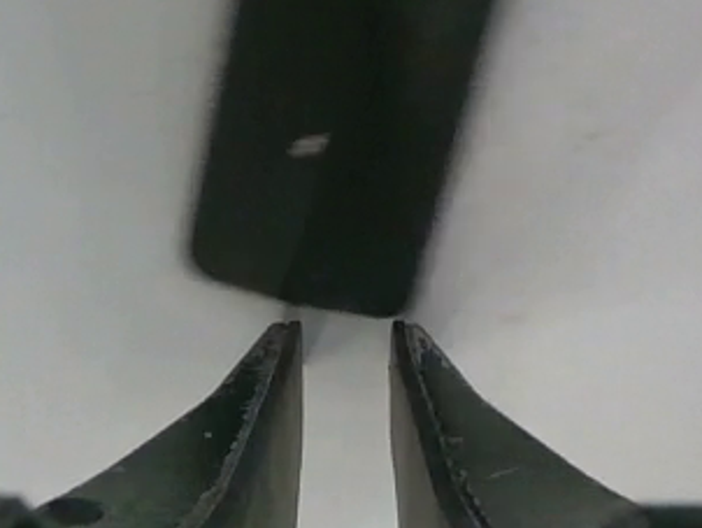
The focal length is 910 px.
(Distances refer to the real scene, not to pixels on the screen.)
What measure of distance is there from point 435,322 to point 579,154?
0.118 ft

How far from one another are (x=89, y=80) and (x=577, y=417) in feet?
0.32

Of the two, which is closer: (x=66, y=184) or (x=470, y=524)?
(x=470, y=524)

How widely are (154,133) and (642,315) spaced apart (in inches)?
3.34

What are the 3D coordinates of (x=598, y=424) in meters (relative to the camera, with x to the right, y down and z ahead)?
(0.043, 0.028, 0.160)

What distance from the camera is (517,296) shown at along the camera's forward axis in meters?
0.15

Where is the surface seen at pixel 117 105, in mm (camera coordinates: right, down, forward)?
(-36, -24, 138)

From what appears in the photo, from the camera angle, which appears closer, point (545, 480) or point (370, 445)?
point (545, 480)

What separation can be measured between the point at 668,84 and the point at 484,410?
0.211 feet

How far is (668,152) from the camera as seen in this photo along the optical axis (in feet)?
0.47

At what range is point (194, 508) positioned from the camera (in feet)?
0.26

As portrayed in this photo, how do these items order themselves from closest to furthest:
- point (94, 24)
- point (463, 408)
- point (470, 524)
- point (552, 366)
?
point (470, 524)
point (463, 408)
point (94, 24)
point (552, 366)

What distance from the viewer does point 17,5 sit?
132mm

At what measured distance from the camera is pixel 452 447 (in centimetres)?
9.3

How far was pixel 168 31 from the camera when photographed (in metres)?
0.13

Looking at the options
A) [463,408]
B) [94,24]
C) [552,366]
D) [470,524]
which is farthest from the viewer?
[552,366]

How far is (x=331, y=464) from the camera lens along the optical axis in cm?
16.2

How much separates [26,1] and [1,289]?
0.154 feet

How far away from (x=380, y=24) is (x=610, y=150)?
41 mm

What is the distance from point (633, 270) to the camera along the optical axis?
14.9cm

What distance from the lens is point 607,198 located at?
0.474 feet

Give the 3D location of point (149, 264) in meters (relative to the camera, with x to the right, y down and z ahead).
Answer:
(-0.033, 0.000, 0.148)

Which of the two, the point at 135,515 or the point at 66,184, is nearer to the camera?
the point at 135,515
